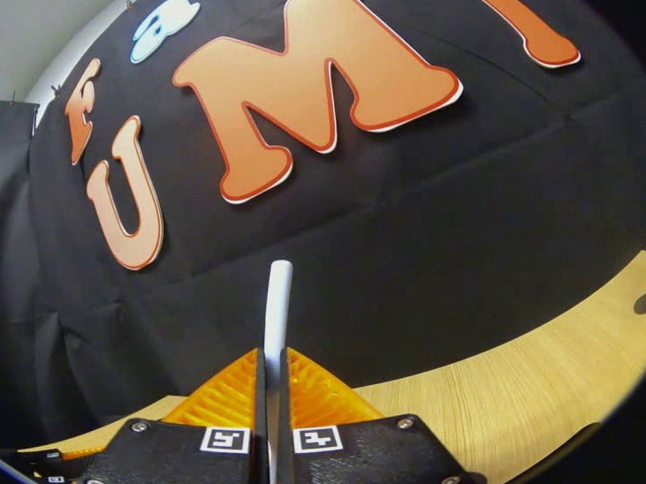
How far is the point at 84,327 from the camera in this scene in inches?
20.21

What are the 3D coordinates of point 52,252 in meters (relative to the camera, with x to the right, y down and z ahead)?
(-0.715, 0.046, 0.504)

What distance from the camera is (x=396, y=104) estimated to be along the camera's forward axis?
26.8 cm

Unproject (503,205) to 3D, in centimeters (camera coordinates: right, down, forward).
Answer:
(20.4, -4.1, 26.9)

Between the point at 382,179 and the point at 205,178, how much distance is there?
23.5 centimetres

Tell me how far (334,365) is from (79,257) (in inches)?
24.47

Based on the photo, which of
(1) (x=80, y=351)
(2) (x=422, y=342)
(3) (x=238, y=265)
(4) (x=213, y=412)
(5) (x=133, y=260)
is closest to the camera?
(4) (x=213, y=412)

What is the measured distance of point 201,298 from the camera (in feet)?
1.357

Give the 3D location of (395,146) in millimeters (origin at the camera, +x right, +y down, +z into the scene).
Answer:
(82, -114, 285)

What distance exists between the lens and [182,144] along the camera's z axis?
355mm

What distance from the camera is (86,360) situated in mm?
520

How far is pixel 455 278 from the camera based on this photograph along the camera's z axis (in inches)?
12.02

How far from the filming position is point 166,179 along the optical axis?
0.379 metres

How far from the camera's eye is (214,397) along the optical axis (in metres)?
0.091

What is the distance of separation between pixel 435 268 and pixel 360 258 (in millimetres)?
90

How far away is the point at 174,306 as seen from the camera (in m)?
0.437

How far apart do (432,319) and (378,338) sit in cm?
7.5

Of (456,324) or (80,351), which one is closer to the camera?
(456,324)

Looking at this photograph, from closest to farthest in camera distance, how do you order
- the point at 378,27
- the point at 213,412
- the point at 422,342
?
the point at 213,412 → the point at 378,27 → the point at 422,342

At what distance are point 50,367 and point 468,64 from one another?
44.27 inches

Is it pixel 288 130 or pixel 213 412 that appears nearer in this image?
pixel 213 412

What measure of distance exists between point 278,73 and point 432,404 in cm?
49.6

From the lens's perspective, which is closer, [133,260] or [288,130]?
[288,130]
